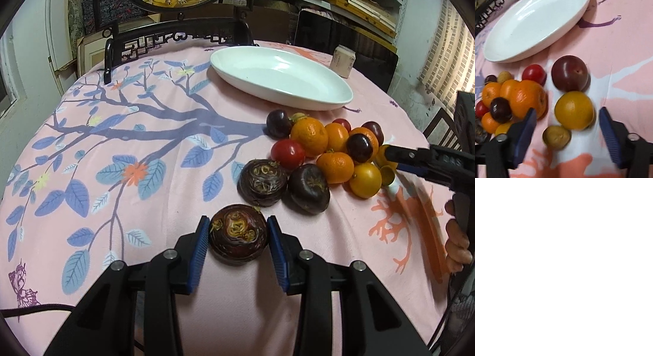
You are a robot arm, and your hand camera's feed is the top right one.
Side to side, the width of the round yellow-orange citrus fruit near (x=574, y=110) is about 3.7cm.
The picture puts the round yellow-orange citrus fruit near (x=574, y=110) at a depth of 11.4cm.
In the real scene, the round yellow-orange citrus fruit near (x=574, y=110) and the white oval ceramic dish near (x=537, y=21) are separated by 22.4cm, point to point.
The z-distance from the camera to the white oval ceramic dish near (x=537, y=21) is 27.5cm.
